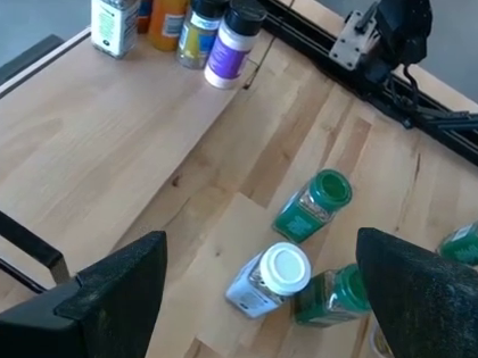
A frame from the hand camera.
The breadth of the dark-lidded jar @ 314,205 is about 44 mm.
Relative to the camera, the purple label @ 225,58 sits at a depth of 452 mm.
